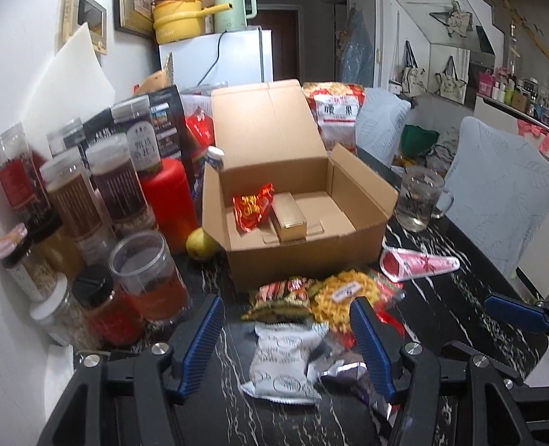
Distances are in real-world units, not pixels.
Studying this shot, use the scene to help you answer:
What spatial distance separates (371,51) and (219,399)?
241.3cm

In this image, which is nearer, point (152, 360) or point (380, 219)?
point (152, 360)

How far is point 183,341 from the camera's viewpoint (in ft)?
0.26

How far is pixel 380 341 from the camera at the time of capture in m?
0.08

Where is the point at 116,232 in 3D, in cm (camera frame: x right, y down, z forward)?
(-21.8, 1.0, 29.3)

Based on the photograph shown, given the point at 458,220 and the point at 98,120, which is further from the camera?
the point at 458,220

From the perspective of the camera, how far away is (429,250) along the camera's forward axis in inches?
15.67

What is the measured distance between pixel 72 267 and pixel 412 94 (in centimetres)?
243.2

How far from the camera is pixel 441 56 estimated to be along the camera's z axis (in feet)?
5.34

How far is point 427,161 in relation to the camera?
1.88 metres

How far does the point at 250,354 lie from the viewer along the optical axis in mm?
275

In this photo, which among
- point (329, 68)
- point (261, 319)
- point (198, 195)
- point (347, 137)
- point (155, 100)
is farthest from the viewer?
point (329, 68)

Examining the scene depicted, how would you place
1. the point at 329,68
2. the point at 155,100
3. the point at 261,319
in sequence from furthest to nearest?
the point at 329,68 > the point at 155,100 > the point at 261,319

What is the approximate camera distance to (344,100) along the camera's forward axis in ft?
1.94

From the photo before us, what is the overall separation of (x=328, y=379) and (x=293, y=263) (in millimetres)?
159

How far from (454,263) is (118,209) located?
1.755ft

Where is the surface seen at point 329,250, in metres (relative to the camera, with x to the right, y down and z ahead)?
(0.075, 0.037, 0.331)

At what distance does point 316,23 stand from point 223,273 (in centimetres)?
373.6

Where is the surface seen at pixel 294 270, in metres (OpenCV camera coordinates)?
(0.028, 0.066, 0.342)

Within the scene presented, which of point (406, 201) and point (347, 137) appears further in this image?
point (347, 137)

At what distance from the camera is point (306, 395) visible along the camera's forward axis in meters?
0.20

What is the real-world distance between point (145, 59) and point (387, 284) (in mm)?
1239

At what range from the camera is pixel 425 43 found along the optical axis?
1546 millimetres
